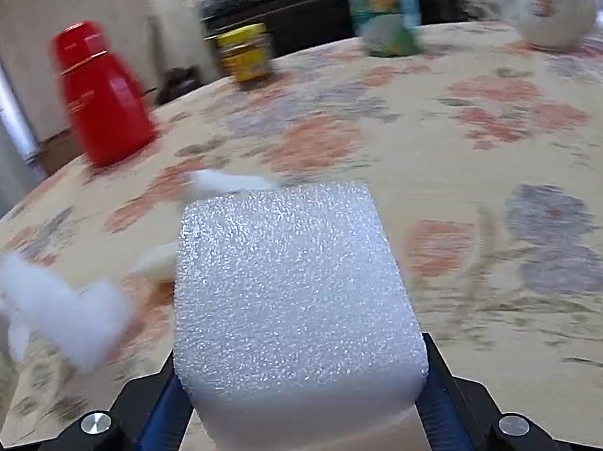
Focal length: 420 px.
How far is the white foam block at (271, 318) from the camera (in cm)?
10.3
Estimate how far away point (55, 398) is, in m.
0.23
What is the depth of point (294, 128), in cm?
48.5
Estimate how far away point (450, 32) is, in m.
0.71
